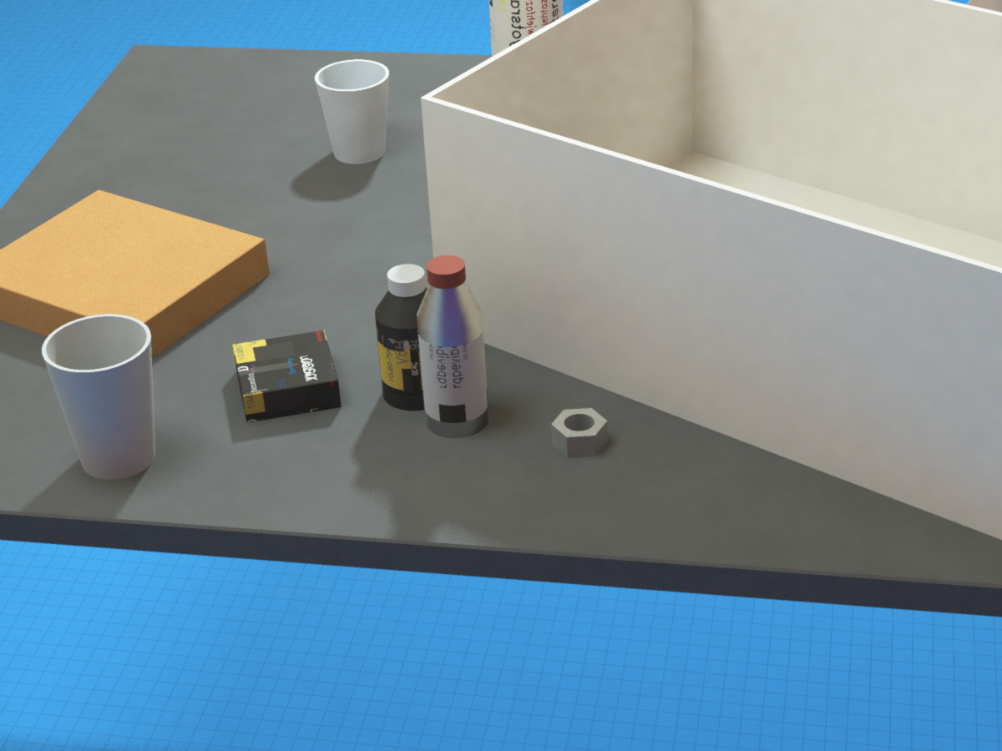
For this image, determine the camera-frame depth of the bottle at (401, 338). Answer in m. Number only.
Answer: 1.57
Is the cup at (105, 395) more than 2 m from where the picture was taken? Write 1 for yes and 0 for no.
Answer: 0
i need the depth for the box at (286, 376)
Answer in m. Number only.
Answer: 1.61
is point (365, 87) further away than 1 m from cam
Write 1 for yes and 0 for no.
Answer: 1
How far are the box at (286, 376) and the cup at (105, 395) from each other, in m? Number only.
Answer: 0.17
